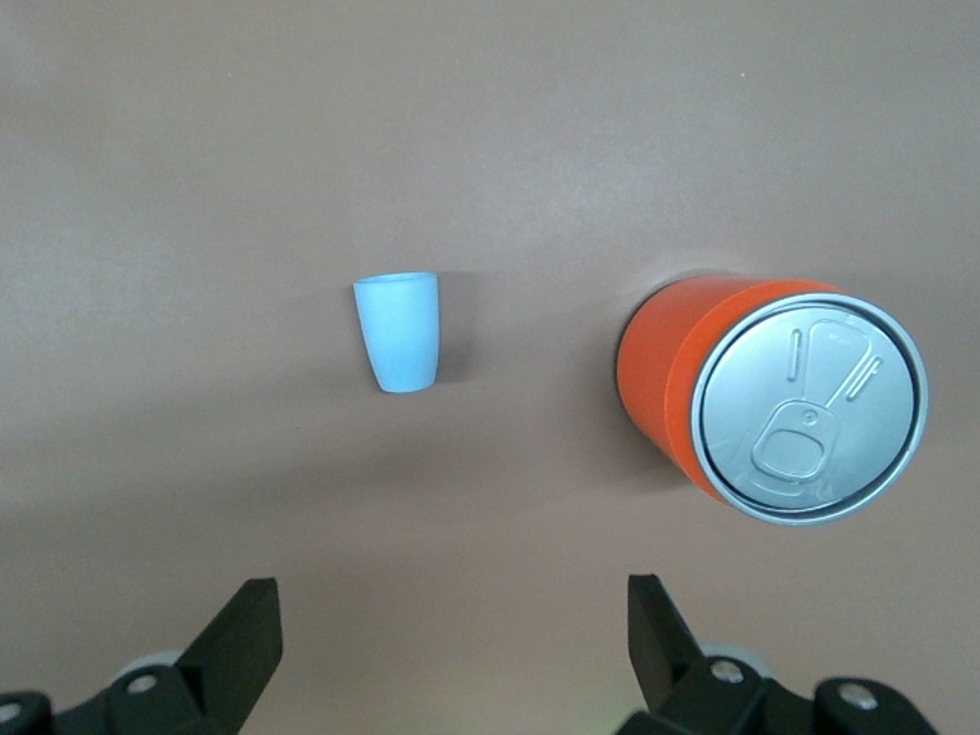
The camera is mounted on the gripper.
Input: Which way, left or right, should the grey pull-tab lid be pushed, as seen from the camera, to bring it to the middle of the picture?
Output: Left.
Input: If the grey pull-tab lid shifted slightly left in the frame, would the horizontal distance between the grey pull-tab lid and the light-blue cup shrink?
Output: Yes.
